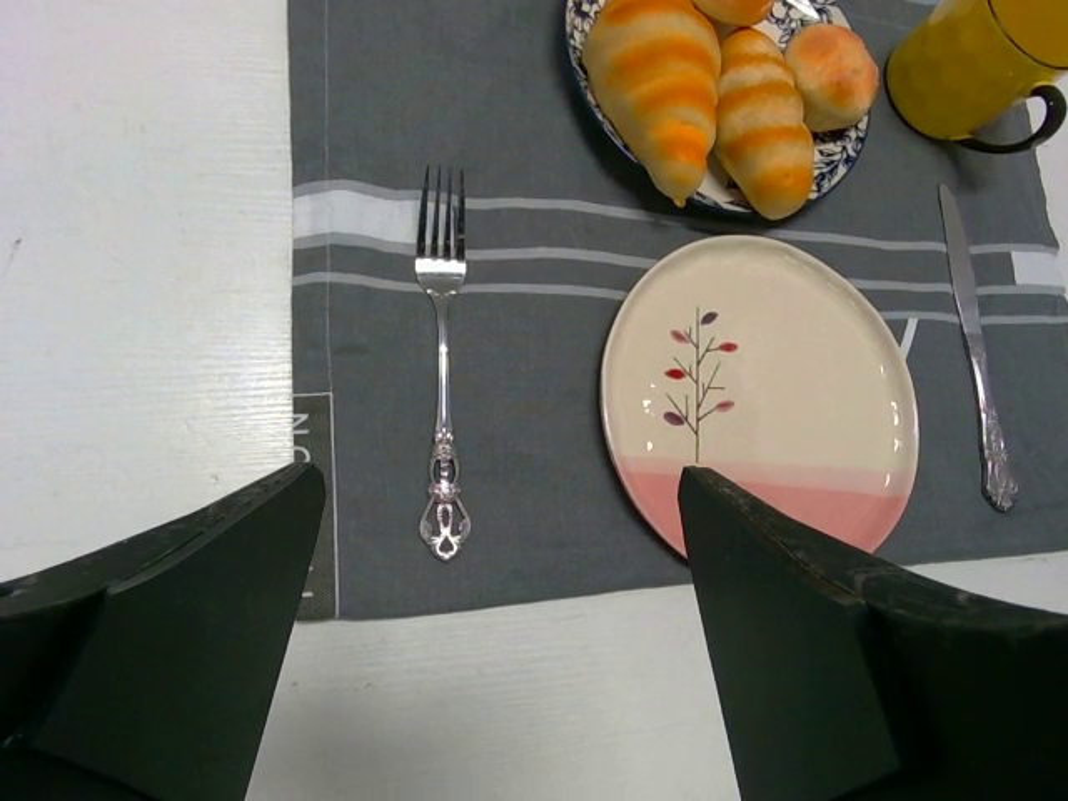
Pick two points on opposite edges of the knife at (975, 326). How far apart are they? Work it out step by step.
True size ~ 21.5 cm
Endpoints: (957, 203), (1003, 510)
Size in pixels = sqrt((1003 - 957)**2 + (510 - 203)**2) = 310 px
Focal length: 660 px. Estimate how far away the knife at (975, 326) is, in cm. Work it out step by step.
Depth = focal length * true size / size in pixels = 660 * 21.5 / 310 = 45.8 cm
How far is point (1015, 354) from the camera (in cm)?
44.9
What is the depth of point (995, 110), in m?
0.44
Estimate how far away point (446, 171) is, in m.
0.36
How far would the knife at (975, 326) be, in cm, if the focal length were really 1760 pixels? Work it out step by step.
Depth = focal length * true size / size in pixels = 1760 * 21.5 / 310 = 122.1 cm
